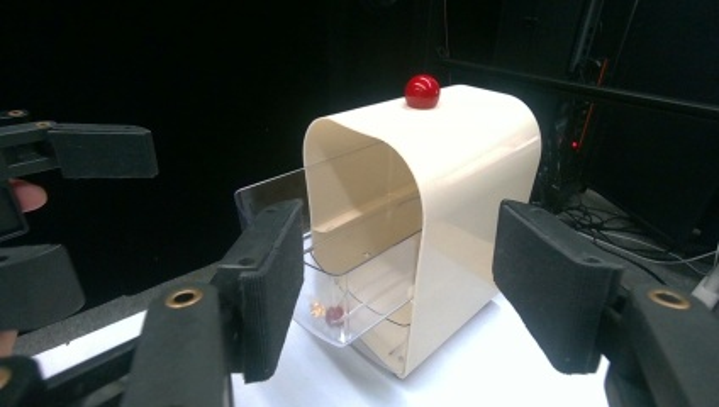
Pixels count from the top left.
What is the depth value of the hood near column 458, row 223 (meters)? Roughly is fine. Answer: 0.25 m
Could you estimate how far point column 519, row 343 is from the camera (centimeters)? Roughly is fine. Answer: 35 cm
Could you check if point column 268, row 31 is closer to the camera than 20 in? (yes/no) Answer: no
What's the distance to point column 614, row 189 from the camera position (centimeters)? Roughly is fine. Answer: 184 cm
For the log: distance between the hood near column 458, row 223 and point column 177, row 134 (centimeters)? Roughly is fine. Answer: 107 cm
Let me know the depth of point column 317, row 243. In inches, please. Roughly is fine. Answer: 13 in
